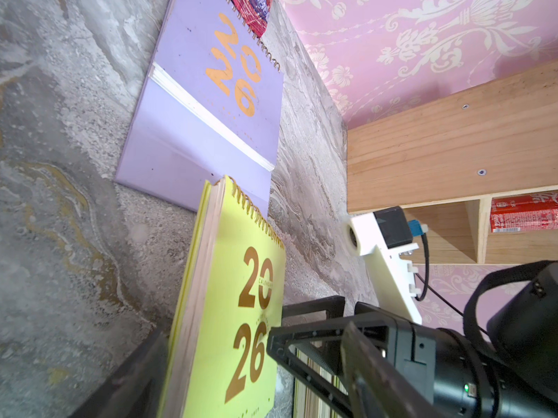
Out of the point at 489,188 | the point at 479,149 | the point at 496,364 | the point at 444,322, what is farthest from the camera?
the point at 444,322

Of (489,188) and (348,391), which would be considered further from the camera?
(489,188)

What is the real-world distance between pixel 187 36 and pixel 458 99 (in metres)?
0.487

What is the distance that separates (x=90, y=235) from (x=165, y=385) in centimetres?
9.1

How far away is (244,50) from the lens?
0.248 meters

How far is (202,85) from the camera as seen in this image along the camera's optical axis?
190mm

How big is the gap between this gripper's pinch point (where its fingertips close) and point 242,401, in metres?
0.061

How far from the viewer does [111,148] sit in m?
0.137

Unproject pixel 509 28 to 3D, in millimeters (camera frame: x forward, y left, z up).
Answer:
(418, -373, 277)

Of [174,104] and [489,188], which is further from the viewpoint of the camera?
[489,188]

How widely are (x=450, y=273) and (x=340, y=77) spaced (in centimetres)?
68.5

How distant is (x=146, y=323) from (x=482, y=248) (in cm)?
68.6

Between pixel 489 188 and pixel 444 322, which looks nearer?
pixel 489 188

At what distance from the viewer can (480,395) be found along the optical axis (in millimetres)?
161

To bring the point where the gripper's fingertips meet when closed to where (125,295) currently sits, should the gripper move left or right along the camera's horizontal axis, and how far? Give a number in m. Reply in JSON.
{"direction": "left", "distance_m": 0.084}

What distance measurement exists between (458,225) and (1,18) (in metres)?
0.896

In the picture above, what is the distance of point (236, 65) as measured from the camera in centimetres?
23.3

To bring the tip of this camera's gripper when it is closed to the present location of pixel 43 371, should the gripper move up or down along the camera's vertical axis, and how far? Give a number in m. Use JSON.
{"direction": "down", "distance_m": 0.023}

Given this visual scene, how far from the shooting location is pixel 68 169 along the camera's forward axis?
0.117 m

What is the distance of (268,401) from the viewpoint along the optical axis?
0.591 feet

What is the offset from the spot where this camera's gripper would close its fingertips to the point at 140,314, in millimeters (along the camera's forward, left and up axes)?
(44, 78, -13)

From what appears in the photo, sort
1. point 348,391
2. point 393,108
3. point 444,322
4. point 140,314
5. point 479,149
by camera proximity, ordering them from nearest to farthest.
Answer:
point 348,391 → point 140,314 → point 479,149 → point 393,108 → point 444,322

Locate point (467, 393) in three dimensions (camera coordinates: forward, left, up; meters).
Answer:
(0.162, -0.117, -0.109)

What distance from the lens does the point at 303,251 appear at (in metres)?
0.324

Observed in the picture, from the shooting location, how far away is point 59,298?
0.108 meters

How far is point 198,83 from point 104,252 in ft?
0.459

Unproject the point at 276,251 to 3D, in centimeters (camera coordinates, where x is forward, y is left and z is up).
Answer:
(20.3, 0.4, -3.4)
